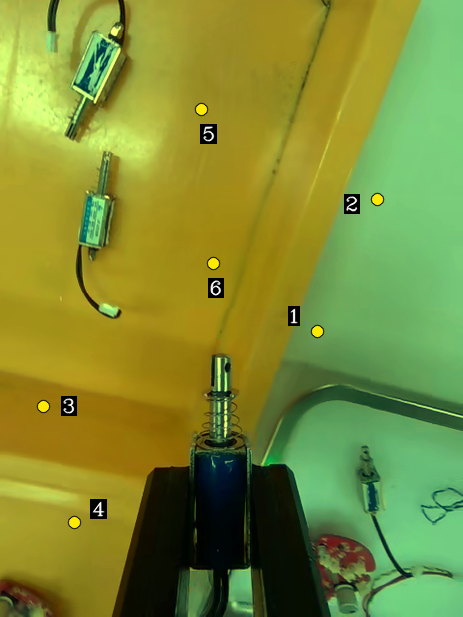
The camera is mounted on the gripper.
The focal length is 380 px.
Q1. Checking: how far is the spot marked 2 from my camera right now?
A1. 0.234 m

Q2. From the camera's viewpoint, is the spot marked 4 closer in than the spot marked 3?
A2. No

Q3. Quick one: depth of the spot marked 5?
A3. 0.211 m

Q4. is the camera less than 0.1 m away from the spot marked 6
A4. No

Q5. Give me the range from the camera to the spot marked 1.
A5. 0.258 m

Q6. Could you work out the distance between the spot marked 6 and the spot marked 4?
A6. 0.231 m

